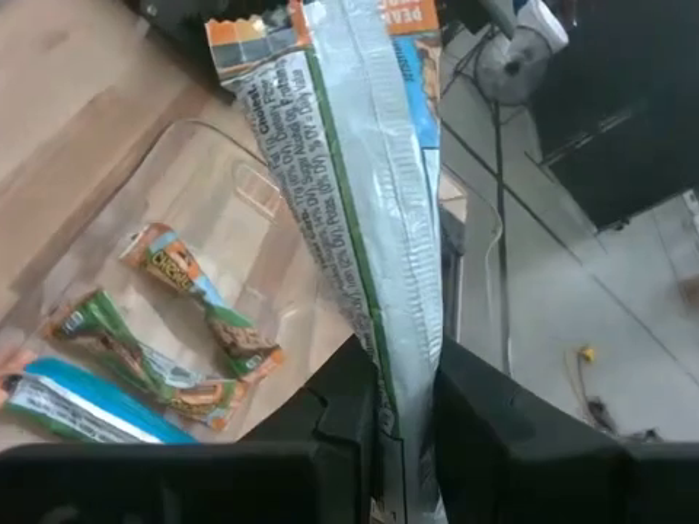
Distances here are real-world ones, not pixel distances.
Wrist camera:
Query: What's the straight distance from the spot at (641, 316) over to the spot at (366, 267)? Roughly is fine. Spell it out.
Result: four hundred fifty-four centimetres
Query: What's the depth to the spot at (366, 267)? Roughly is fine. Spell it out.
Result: eight centimetres
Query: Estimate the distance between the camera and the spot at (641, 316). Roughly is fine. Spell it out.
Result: three hundred ninety centimetres
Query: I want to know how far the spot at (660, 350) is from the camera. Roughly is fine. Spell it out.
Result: three hundred ninety-two centimetres
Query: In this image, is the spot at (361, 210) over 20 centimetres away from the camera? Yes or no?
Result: no
